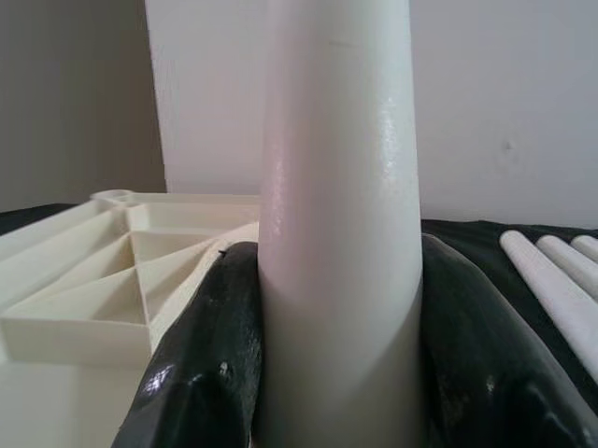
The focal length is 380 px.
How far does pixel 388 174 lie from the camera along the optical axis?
67mm

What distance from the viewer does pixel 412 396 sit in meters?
0.07

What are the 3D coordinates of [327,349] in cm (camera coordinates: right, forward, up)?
(0.5, 6.4, -2.2)

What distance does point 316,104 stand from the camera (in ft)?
0.22

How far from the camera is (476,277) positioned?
0.07 metres

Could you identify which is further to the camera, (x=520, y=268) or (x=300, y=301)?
(x=520, y=268)

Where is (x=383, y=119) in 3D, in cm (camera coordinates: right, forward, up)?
(1.5, 6.7, 1.8)

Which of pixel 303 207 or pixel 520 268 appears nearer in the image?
pixel 303 207

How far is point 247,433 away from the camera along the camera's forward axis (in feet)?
0.19

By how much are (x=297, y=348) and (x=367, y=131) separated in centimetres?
4.0

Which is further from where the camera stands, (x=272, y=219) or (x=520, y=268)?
(x=520, y=268)

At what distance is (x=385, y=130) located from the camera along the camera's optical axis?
67mm

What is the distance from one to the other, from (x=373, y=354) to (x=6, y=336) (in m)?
0.29

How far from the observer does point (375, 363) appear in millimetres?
63

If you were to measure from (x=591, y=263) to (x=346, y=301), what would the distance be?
17.23 inches

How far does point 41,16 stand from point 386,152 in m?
1.09

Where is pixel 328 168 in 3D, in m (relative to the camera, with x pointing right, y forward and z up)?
(0.005, 0.065, 0.009)

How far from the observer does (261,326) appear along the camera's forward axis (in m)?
0.07

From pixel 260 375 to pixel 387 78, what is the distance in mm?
58

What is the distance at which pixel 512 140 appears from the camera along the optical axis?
1.543 feet
